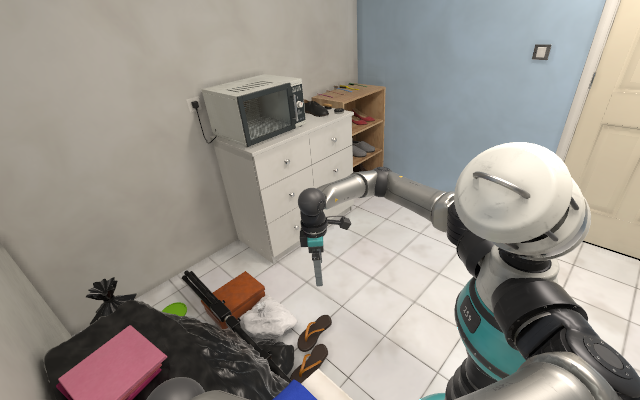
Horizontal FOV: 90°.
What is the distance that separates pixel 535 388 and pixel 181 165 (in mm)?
2051

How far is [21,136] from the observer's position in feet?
4.74

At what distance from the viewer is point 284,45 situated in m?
2.28

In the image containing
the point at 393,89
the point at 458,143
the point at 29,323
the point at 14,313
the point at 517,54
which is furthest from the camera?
the point at 393,89

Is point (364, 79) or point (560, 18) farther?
point (364, 79)

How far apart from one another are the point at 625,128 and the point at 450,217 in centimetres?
188.5

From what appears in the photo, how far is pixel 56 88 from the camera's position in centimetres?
147.8

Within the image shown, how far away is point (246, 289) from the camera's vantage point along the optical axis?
1.93 metres

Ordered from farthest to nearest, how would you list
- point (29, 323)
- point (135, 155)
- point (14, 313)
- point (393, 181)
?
point (135, 155) > point (29, 323) > point (14, 313) > point (393, 181)

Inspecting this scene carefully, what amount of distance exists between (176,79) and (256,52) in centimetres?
58.3

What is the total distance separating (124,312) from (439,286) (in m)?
1.67

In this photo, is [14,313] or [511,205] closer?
[511,205]

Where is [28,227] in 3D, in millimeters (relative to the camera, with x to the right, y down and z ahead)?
(-1428, 135, 1568)

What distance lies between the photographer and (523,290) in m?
0.50

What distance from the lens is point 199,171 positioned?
6.964 ft

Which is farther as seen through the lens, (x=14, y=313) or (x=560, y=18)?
(x=560, y=18)

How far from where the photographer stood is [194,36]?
1.83 m

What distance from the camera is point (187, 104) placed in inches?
75.88

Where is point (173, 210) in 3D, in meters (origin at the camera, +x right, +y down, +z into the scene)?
(-0.952, 0.068, 2.079)

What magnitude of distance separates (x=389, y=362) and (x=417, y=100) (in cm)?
198.8

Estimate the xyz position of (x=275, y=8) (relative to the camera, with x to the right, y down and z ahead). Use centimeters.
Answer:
(-29.8, -128.1, 214.0)

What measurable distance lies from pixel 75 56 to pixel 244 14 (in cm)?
97.4

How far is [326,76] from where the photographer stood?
8.761ft
